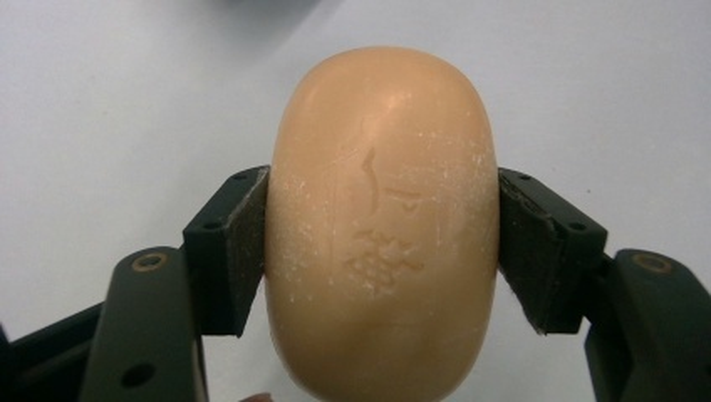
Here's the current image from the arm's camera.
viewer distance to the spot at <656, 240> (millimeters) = 173
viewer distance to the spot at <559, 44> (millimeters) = 188
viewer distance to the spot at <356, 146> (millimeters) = 83
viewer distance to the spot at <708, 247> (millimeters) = 172
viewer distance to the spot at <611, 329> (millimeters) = 68
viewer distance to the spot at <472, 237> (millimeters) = 86
